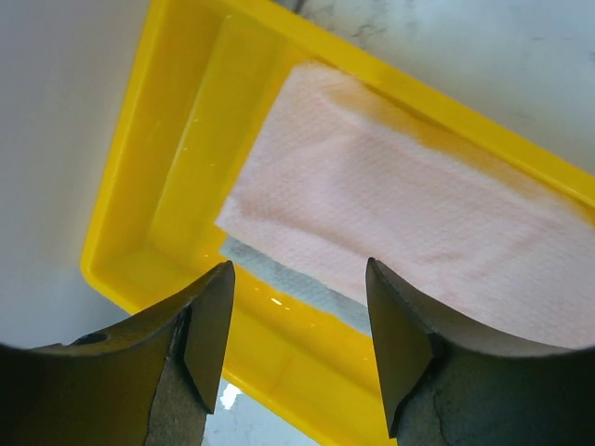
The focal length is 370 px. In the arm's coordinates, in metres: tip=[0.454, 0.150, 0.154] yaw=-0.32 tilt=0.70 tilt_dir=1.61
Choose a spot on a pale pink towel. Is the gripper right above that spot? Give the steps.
Pale pink towel: at (337, 190)
Going straight down, the gripper lands at: (343, 219)
Gap right in the image ≈ -0.004 m
Gap up in the image ≈ 0.019 m
Image right, in the arm's axes = (cos(yaw), sin(yaw)) = (cos(-0.32), sin(-0.32)) = (0.949, -0.315)
Image up, in the arm's axes = (-sin(yaw), cos(yaw)) = (0.315, 0.949)
Move = gap right × image right + gap up × image up = -0.004 × (0.949, -0.315) + 0.019 × (0.315, 0.949) = (0.002, 0.019) m
New position = tip + move = (0.454, 0.150) + (0.002, 0.019) = (0.456, 0.169) m
Distance to move = √(0.002² + 0.019²) = 0.019 m
Lined up (within 0.02 m)? 0.019 < 0.02, so yes
